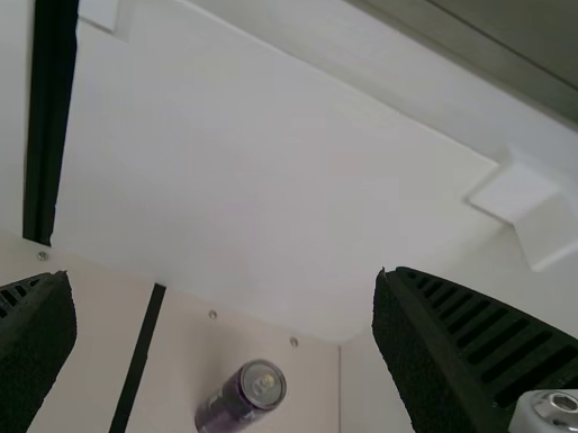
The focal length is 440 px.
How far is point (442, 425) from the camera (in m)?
0.08
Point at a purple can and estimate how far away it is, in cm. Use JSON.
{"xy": [253, 391], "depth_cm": 46.7}
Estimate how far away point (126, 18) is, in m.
0.37
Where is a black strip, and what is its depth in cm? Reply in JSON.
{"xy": [56, 1], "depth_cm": 36.3}
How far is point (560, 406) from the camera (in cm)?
6.2
